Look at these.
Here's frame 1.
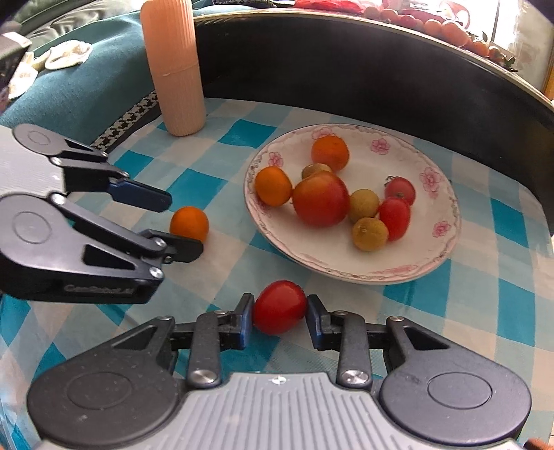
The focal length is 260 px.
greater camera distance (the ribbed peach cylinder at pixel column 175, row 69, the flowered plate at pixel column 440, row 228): ribbed peach cylinder
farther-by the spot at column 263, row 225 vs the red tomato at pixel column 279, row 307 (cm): 4
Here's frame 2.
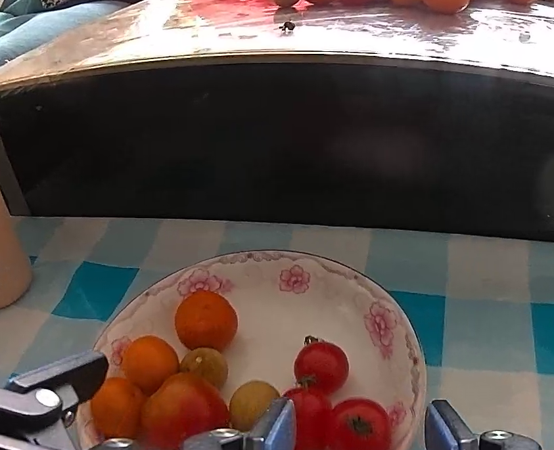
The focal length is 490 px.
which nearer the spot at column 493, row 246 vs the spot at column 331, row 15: spot at column 493, row 246
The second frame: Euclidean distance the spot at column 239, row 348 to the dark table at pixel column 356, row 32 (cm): 22
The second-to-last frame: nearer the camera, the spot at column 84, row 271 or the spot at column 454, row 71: spot at column 84, row 271
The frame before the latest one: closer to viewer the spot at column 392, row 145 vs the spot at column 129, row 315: spot at column 129, row 315
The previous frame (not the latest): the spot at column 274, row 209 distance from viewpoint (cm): 21
